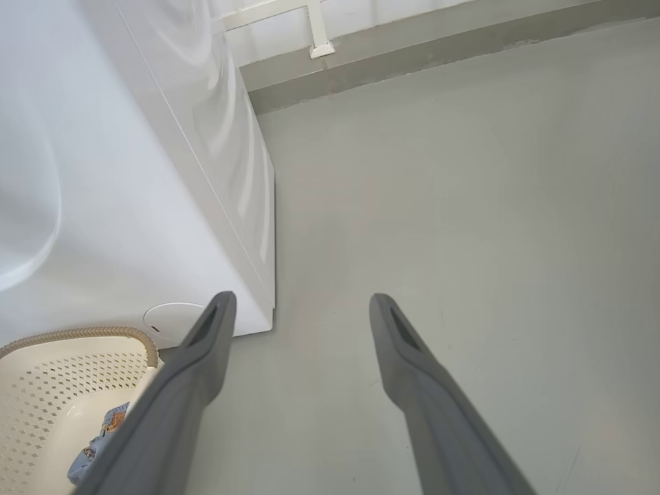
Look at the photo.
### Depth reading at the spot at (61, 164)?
That's 0.251 metres.

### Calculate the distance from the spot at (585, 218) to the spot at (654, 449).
Somewhere around 0.302 metres.

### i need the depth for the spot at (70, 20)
I'd estimate 0.186 metres.

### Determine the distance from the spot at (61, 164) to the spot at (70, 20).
It's about 0.113 metres.

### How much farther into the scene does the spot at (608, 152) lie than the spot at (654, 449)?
The spot at (608, 152) sits 0.270 metres further back.

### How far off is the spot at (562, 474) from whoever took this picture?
Looks like 0.329 metres.

